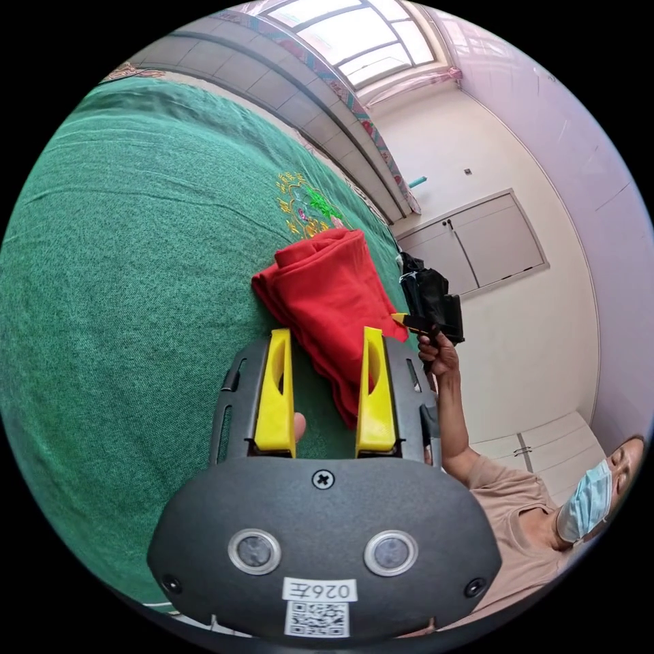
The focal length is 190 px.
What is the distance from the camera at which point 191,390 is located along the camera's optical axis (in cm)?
13.2

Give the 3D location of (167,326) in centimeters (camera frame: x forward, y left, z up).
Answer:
(12.9, 13.8, 0.7)

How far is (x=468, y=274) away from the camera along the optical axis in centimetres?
257.2

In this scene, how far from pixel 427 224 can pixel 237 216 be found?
137.63 inches

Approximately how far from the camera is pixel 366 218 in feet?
2.845

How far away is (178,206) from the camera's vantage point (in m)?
0.152

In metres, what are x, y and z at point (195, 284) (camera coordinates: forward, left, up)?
(0.160, 0.133, 0.049)

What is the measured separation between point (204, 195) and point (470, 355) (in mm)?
3697

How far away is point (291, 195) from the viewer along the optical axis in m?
0.382

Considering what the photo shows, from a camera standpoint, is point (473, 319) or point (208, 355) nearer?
point (208, 355)

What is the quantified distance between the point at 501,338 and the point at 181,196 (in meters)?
3.787

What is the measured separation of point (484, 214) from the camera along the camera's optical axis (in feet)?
7.027

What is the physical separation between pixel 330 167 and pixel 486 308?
123.01 inches

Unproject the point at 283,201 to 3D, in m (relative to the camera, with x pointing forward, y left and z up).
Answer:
(0.345, 0.099, 0.280)

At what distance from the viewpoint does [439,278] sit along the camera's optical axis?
38.53 inches

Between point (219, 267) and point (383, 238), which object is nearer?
point (219, 267)

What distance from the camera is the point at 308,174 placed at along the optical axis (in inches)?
19.17

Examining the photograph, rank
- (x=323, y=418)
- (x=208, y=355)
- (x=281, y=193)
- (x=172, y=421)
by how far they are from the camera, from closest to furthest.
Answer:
1. (x=172, y=421)
2. (x=208, y=355)
3. (x=323, y=418)
4. (x=281, y=193)

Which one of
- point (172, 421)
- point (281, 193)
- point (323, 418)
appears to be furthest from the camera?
point (281, 193)

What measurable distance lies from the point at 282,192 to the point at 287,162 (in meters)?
0.189

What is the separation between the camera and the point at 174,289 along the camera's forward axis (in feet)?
0.462

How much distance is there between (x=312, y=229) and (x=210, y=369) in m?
0.386

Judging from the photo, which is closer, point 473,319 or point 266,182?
point 266,182
